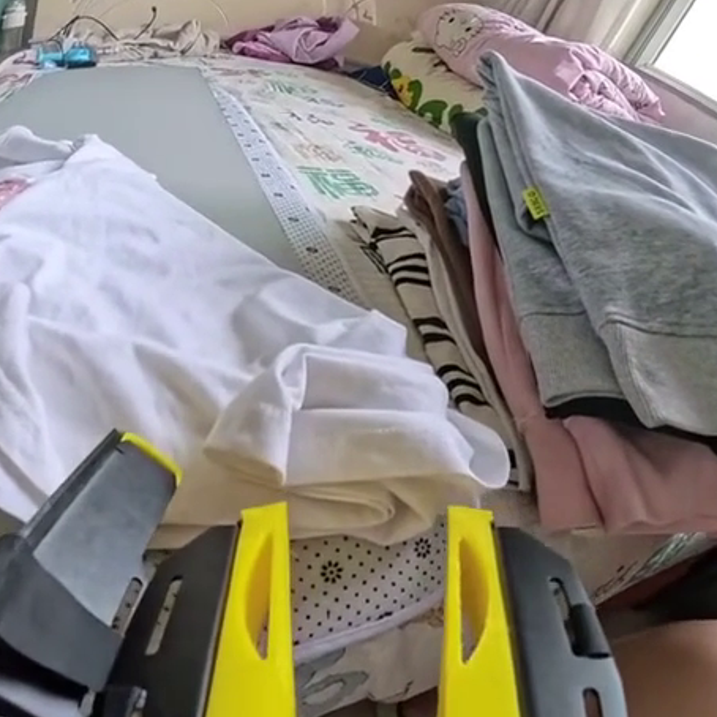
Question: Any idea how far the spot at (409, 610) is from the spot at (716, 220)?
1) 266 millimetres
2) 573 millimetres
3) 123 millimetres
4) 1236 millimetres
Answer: 2) 573 millimetres

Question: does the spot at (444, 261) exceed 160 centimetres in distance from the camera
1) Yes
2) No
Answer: 2) No

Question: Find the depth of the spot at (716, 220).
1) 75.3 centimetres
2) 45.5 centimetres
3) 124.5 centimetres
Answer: 2) 45.5 centimetres

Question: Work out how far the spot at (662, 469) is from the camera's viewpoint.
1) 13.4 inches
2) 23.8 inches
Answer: 1) 13.4 inches

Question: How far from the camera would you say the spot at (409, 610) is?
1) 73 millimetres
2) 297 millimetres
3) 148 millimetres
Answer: 2) 297 millimetres

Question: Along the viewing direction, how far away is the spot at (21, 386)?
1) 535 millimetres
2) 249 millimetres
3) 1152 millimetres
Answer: 2) 249 millimetres

